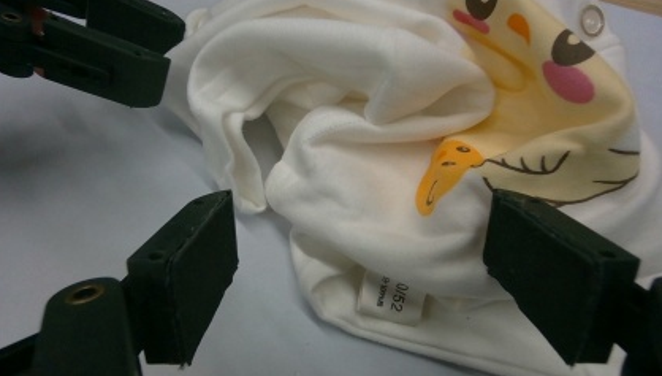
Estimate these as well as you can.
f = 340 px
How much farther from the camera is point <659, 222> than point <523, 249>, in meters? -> Approximately 0.023 metres
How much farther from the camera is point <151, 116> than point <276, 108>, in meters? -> Approximately 0.044 metres
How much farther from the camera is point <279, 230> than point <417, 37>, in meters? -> Approximately 0.033 metres
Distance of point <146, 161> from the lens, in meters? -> Approximately 0.174 metres
